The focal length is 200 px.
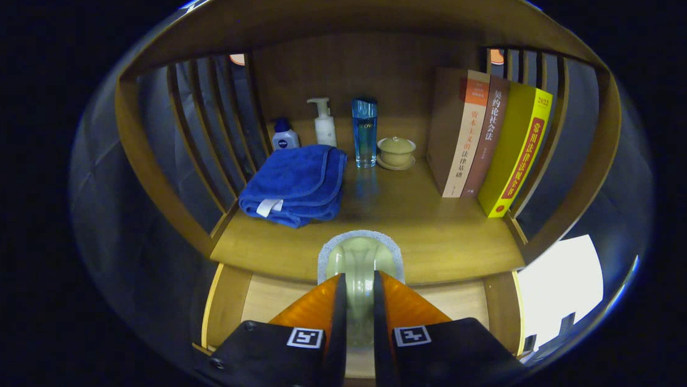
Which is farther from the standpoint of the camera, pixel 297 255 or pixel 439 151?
pixel 439 151

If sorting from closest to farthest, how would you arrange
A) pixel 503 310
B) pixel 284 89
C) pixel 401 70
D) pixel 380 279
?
pixel 380 279, pixel 503 310, pixel 401 70, pixel 284 89

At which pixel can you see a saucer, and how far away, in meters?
(396, 151), 0.409 meters

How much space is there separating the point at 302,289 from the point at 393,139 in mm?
424

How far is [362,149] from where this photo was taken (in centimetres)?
44.6

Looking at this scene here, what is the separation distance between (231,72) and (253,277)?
0.525 meters

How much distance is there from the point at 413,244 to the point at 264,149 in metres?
0.448

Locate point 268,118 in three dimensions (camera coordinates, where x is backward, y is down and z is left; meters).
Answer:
(-0.471, -0.225, 0.200)

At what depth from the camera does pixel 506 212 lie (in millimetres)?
290

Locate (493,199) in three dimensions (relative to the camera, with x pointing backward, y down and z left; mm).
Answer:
(-290, 11, -269)

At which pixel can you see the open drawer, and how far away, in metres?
[265, 296], 0.357 metres

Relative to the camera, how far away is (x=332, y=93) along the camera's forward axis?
0.411 metres

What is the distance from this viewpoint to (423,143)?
0.470m

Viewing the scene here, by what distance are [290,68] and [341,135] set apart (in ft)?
0.777

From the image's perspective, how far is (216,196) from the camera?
0.333 metres

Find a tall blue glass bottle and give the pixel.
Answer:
(364, 132)

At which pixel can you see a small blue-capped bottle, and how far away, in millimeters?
[284,135], 458 millimeters

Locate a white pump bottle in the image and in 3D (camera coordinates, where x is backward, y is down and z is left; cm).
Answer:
(325,124), at (-42.9, -17.9, 4.3)

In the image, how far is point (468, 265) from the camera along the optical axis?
0.242 meters

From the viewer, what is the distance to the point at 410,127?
44.7 centimetres

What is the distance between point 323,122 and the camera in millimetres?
427

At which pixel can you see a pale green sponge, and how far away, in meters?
(359, 256), 0.143 meters

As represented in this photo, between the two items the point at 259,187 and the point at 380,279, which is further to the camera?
the point at 259,187
